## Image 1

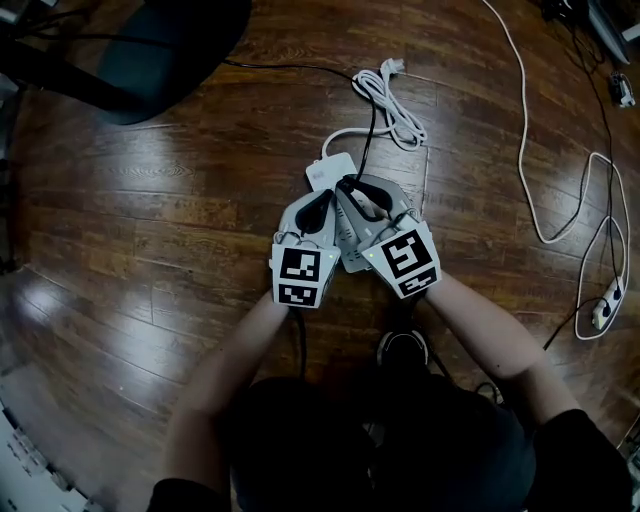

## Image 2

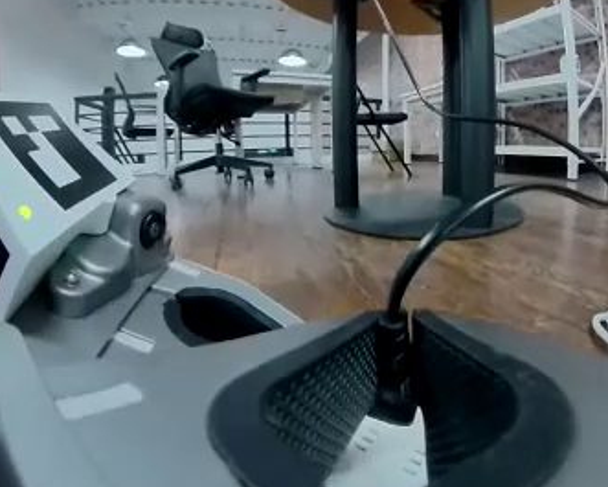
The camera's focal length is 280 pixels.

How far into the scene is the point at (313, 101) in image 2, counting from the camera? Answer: 211.4 cm
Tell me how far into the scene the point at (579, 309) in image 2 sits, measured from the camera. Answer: 20.1 cm
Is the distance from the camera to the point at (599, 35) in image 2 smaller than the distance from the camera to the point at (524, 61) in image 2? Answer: Yes
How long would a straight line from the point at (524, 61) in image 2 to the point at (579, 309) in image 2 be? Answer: 223.0 cm
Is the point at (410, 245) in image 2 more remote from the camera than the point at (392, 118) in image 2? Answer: No
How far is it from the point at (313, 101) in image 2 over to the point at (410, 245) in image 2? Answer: 200.4 cm
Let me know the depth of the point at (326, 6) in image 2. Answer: 74.4 cm
